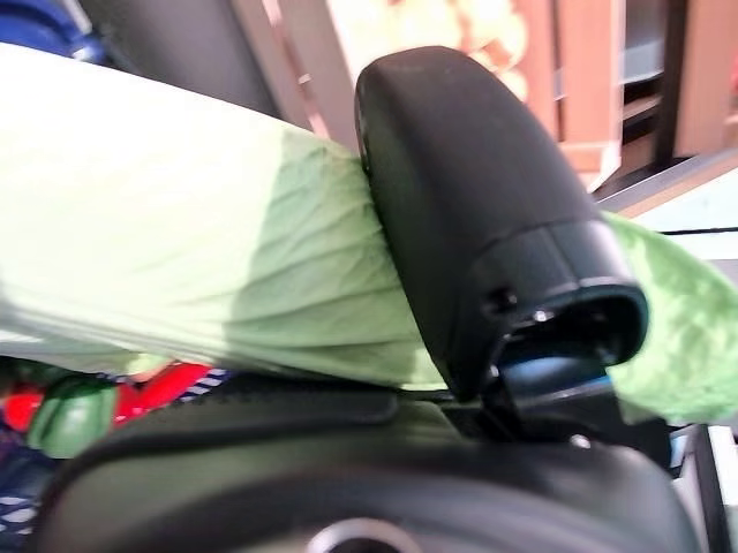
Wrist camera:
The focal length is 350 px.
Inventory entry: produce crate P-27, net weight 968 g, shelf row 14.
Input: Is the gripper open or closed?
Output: The gripper is closed around an item.
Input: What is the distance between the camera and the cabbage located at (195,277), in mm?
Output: 84 millimetres
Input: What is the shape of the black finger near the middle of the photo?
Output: Long with a rounded end
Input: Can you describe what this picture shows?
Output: A black gripper holds a long, pale green leafy vegetable, with wooden crates behind it and red and green produce at the lower left.
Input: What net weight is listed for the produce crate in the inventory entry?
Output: The listed net weight is 968 g.
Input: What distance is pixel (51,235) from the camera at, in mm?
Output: 83 millimetres
